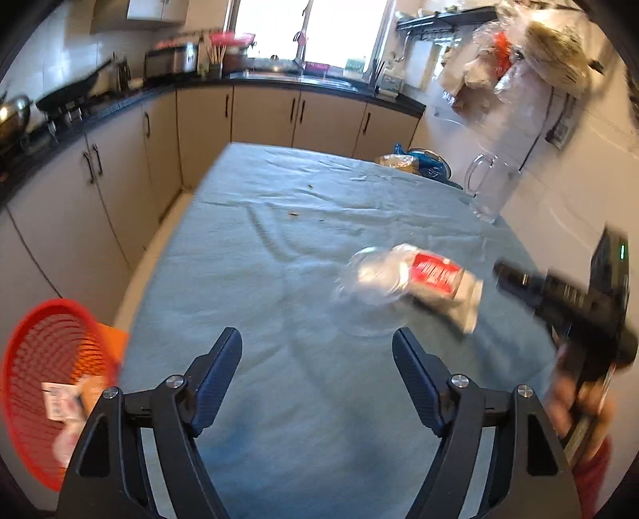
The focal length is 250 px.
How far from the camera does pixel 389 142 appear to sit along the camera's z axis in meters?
1.280

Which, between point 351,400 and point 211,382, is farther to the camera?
point 351,400

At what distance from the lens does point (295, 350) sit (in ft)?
0.645

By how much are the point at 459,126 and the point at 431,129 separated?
0.830 ft

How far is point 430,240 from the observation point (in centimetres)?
35.1

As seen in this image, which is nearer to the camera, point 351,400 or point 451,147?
point 351,400

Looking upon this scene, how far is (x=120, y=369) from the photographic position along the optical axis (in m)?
0.140

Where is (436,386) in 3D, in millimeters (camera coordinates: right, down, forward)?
(41, 42, 70)

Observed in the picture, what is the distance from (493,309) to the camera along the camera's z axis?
0.917 ft

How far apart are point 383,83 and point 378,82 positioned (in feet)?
0.124

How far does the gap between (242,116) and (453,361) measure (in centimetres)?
142.1

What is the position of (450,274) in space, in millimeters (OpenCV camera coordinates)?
(146, 9, 241)

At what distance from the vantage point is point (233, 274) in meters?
0.236

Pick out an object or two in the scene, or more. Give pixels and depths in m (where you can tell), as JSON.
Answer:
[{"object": "blue-grey tablecloth", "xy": [279, 280], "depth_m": 0.244}, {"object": "clear glass jug", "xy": [489, 188]}, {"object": "orange mesh basket", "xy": [52, 379]}, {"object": "counter", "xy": [279, 80], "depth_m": 1.006}, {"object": "food packet", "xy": [415, 162], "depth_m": 0.808}]

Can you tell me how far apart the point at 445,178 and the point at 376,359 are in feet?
2.850

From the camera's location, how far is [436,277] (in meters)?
0.241

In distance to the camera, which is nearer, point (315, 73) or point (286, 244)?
point (286, 244)

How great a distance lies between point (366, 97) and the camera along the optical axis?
3.588ft
